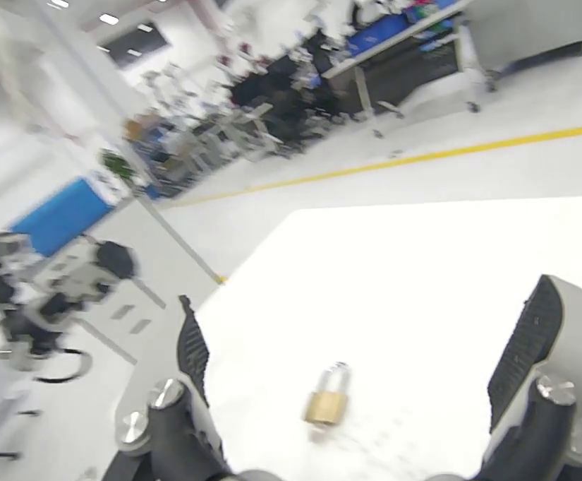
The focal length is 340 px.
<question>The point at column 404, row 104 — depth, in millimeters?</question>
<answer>3660 millimeters</answer>
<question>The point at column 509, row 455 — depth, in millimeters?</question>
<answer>56 millimeters</answer>
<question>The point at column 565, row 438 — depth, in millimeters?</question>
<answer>55 millimeters</answer>
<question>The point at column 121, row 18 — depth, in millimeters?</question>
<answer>6710 millimeters</answer>
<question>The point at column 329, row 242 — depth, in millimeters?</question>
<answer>650 millimeters</answer>
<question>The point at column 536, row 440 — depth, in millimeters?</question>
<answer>55 millimeters</answer>
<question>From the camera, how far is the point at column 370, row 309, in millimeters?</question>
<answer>435 millimeters</answer>
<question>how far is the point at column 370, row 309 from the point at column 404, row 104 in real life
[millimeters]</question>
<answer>3768 millimeters</answer>
